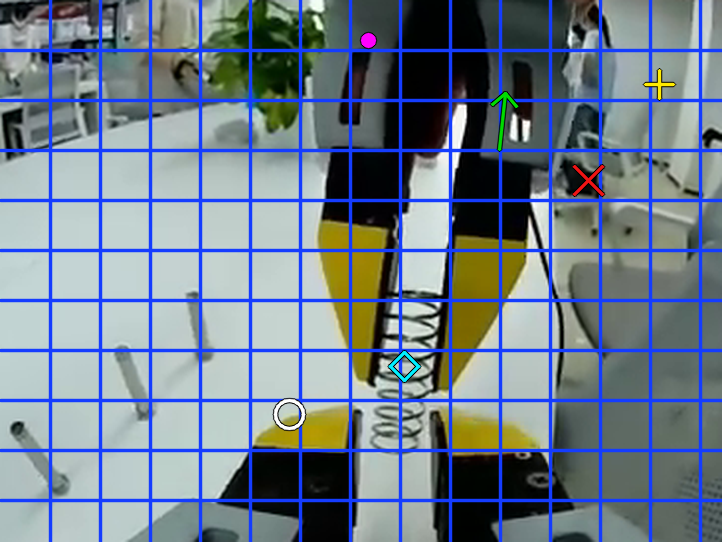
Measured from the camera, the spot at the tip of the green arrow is 0.4 feet away.
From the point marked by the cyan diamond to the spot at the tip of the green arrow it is 0.3 feet.
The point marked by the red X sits 9.2 feet from the camera.
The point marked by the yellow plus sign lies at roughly 12.5 feet from the camera.
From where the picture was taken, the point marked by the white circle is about 0.9 feet away.
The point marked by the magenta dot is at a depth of 0.4 feet.
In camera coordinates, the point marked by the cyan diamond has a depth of 0.4 feet.
